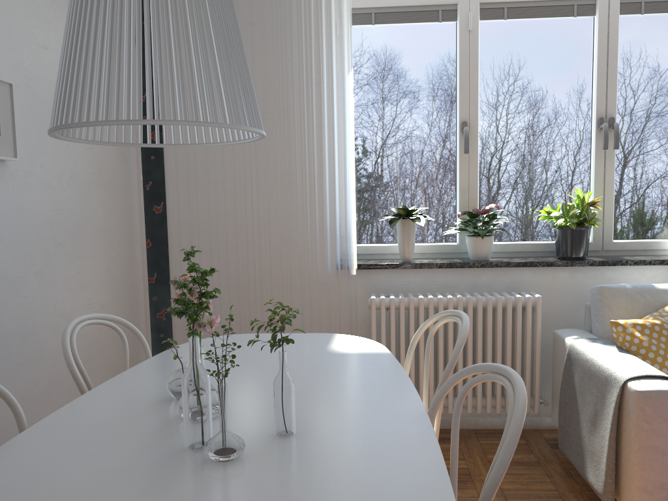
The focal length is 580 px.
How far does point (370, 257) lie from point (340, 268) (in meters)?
0.35

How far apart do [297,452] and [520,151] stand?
2638mm

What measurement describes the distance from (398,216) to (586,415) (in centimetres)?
135

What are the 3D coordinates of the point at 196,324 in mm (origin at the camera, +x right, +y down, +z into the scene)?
(-322, 150, 1357)

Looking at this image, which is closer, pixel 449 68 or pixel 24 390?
pixel 24 390

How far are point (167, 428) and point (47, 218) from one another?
137 centimetres

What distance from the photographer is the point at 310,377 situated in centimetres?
167

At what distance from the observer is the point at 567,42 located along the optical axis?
128 inches

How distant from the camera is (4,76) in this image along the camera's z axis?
2041 millimetres

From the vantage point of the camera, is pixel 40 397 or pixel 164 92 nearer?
pixel 164 92

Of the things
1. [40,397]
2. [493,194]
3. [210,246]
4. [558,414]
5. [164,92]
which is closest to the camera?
[164,92]

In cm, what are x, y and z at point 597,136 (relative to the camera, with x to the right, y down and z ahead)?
(148, -70, 325)

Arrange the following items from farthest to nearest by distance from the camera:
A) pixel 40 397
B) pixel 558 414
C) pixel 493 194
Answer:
pixel 493 194, pixel 558 414, pixel 40 397

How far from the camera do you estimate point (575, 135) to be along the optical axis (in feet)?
10.8

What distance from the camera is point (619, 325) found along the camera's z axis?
2.51 meters

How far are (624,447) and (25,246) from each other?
7.69 feet

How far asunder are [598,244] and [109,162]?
2691mm

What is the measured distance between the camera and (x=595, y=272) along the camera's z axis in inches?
122

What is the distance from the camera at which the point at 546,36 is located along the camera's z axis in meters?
3.24

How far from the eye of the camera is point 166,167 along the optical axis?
3.10 m

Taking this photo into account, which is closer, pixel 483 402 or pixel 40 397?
pixel 40 397

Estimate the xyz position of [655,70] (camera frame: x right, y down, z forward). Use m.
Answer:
(1.79, -1.06, 3.23)

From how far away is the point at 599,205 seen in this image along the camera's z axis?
3.29 metres
